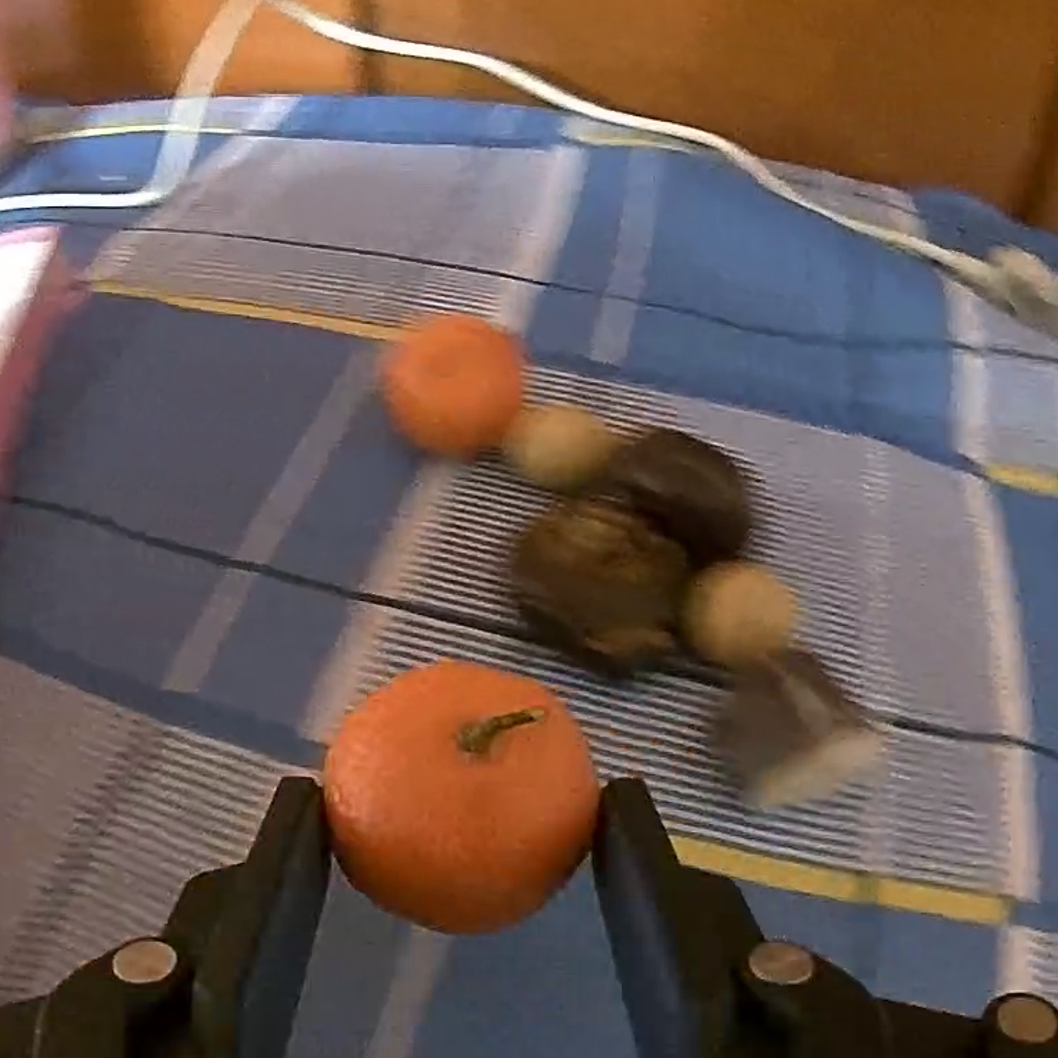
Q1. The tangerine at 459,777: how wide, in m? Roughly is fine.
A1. Somewhere near 0.03 meters.

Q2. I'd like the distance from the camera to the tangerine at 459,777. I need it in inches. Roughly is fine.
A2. 4 inches or so.

